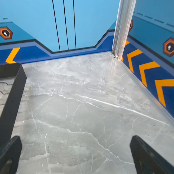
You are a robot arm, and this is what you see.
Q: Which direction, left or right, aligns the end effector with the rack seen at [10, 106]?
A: left
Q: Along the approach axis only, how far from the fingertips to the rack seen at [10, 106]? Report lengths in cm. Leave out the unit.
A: 12.2
